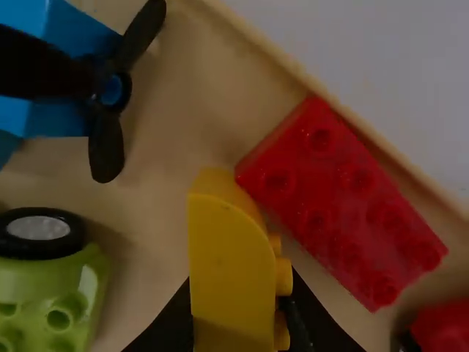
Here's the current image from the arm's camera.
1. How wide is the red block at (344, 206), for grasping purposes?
3.5 cm.
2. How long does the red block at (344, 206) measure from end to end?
7.1 cm.
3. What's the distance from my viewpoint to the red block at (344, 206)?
9.1 cm.
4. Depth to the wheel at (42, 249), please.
9.1 cm.
